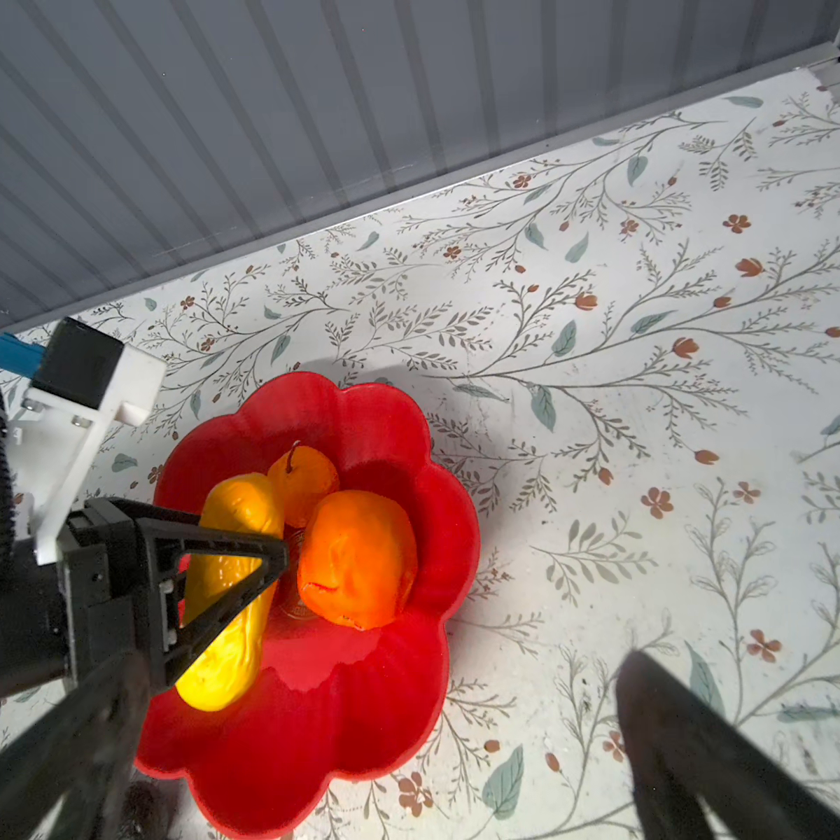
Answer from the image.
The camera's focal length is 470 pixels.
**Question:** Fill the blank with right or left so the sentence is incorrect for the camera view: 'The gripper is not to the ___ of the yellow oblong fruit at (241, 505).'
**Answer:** right

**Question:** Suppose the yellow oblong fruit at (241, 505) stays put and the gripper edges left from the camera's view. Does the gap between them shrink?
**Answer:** yes

